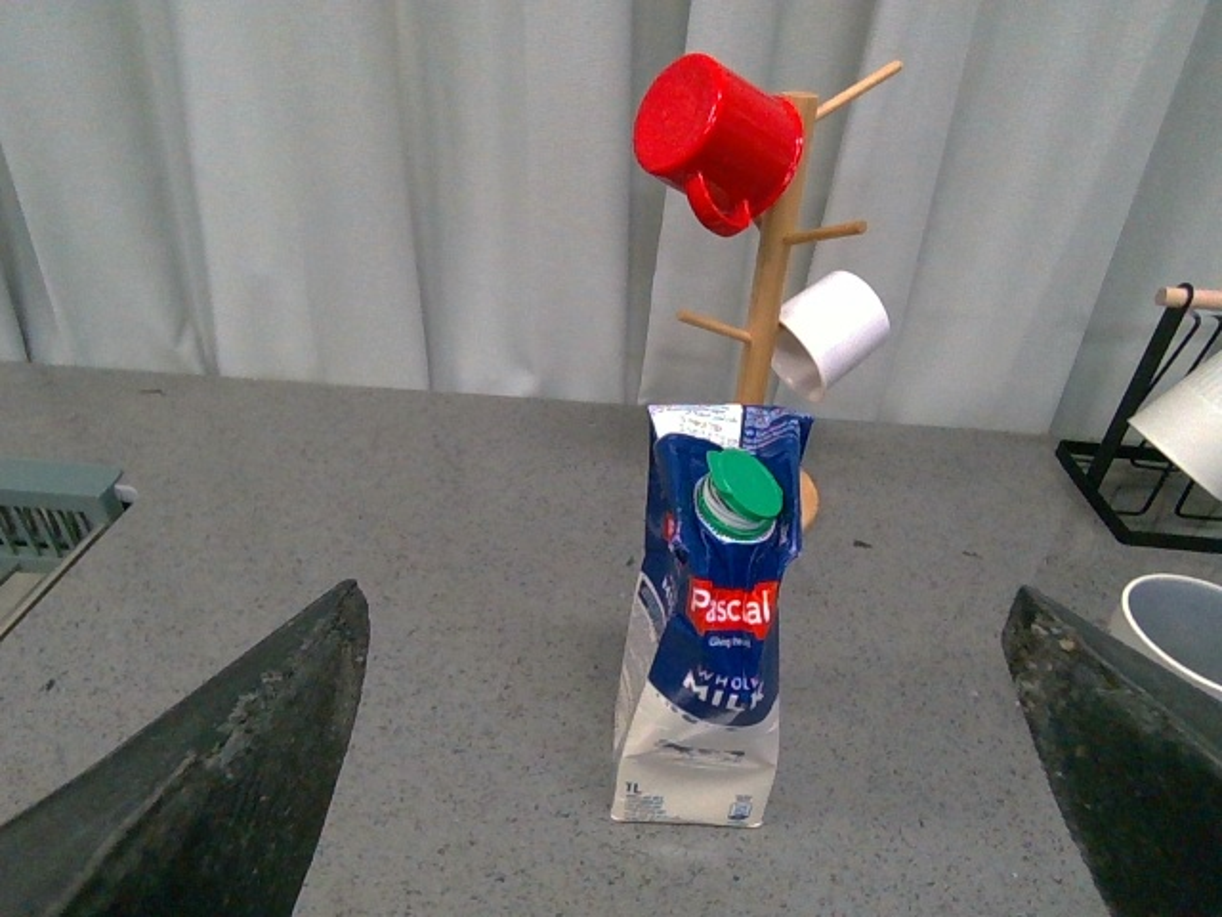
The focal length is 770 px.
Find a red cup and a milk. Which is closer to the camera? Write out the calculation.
Red cup: pixel (715, 119), depth ≈ 38.8 cm
Milk: pixel (703, 667), depth ≈ 27.7 cm
Comparison: 27.7 < 38.8
Answer: milk
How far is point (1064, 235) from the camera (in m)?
0.611
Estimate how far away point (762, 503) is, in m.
0.271
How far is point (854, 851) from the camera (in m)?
0.365
